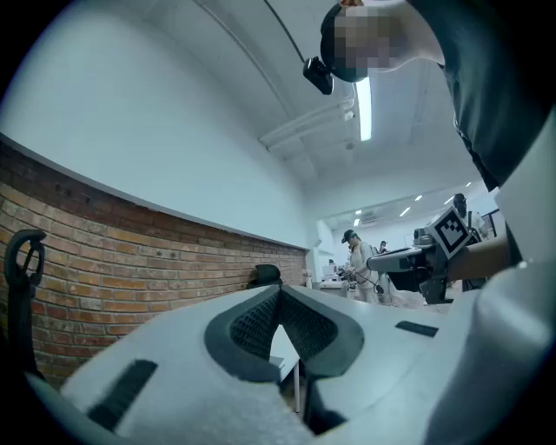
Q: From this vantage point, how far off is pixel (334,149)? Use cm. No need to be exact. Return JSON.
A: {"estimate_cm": 237}
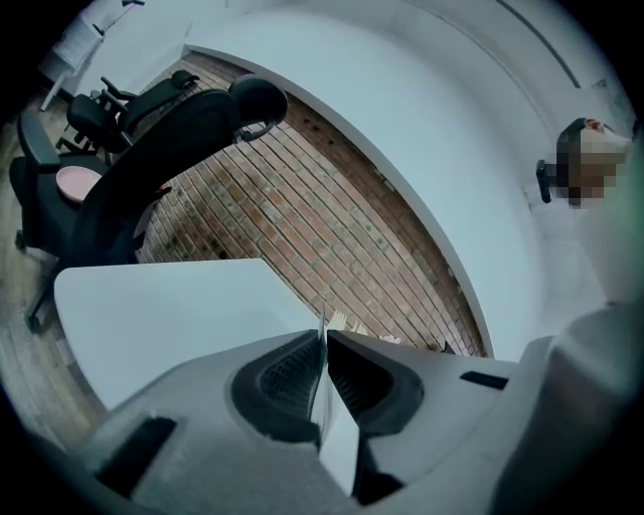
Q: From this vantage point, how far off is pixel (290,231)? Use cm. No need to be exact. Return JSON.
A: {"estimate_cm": 67}
